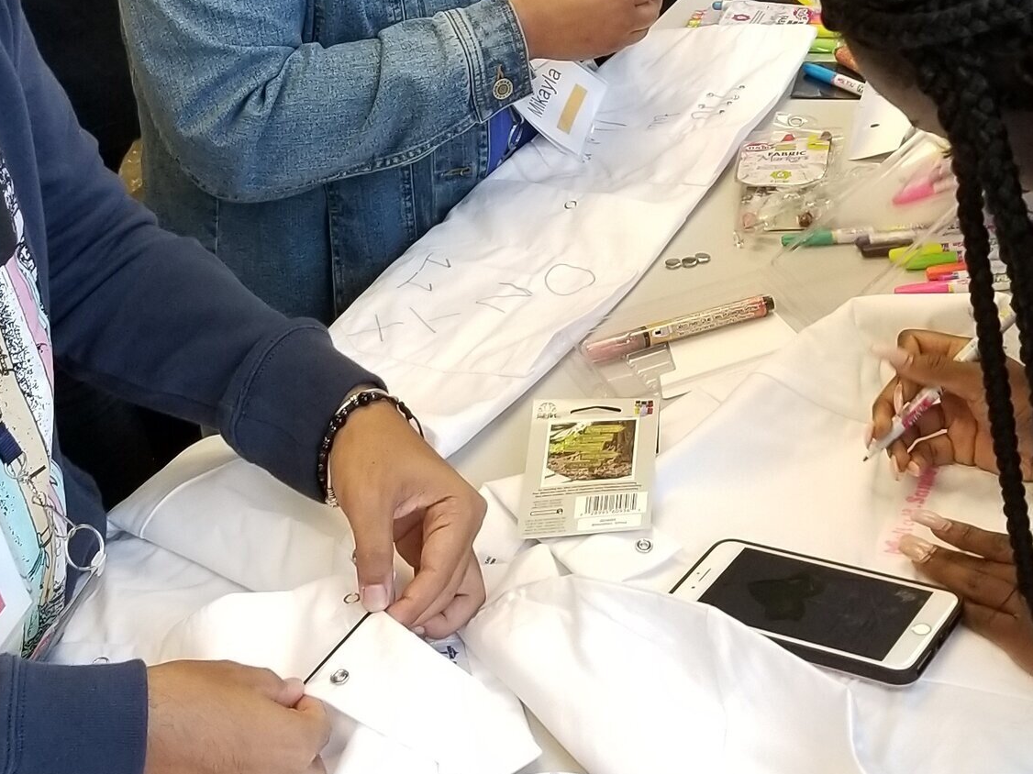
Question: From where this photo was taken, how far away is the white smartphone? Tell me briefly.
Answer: Close to 1.55 meters.

